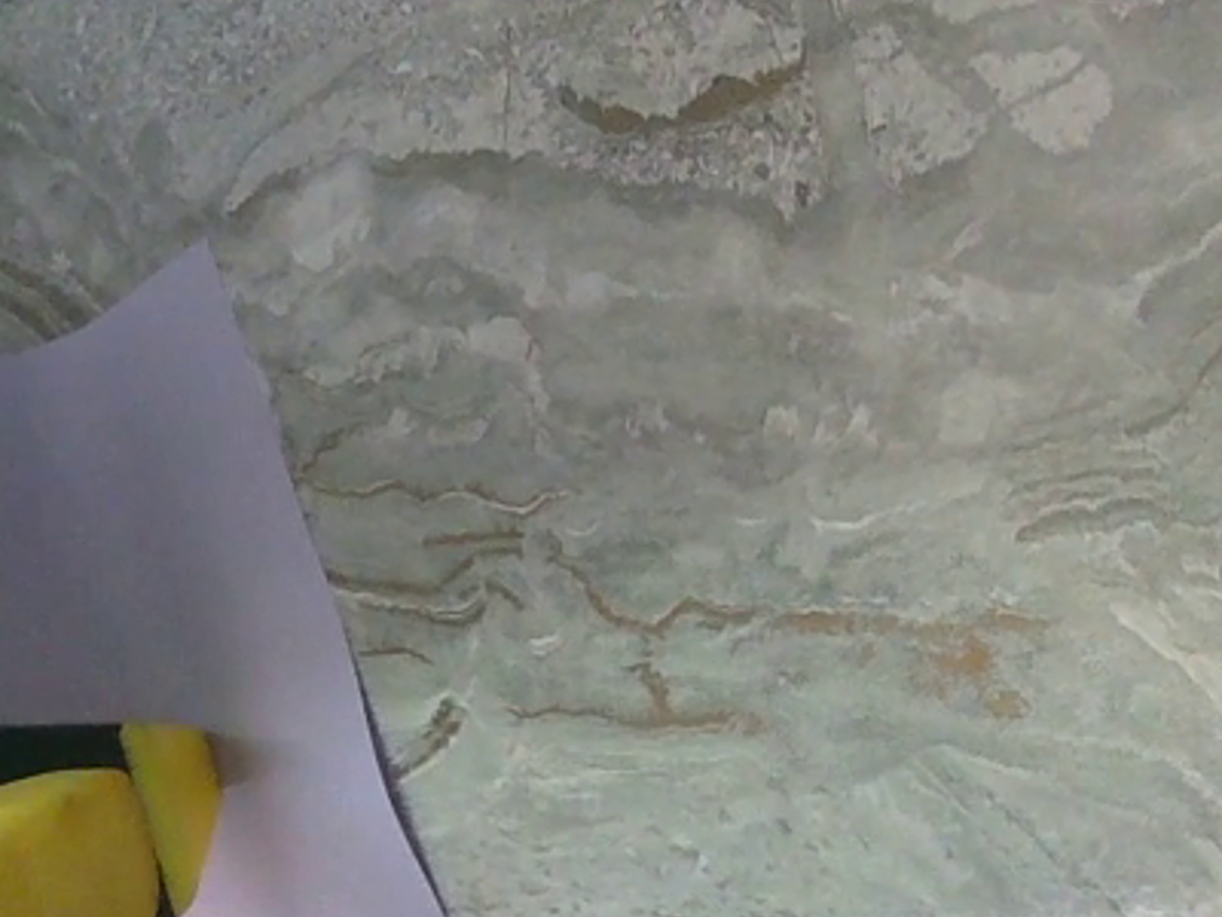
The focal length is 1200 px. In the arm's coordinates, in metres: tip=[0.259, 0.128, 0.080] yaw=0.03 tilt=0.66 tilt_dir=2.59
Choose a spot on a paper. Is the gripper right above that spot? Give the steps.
Paper: at (77, 521)
Spot straight below the gripper: (1023, 607)
Gap right in the image ≈ -0.208 m
Gap up in the image ≈ -0.010 m (measured parallel to the ground, though from here the point appears above the landing spot)
Image right, in the arm's axes = (cos(yaw), sin(yaw)) = (cos(0.03), sin(0.03)) = (1.000, 0.030)
Image up, in the arm's axes = (-sin(yaw), cos(yaw)) = (-0.030, 1.000)
Move = gap right × image right + gap up × image up = -0.208 × (1.000, 0.030) + (-0.010) × (-0.030, 1.000) = (-0.208, -0.016) m
Goal = tip + move = (0.259, 0.128) + (-0.208, -0.016) = (0.051, 0.112) m
Length of the move = √((-0.208)² + (-0.016)²) = 0.209 m
Lined up (within 0.02 m)? 0.209 ≥ 0.02, so no
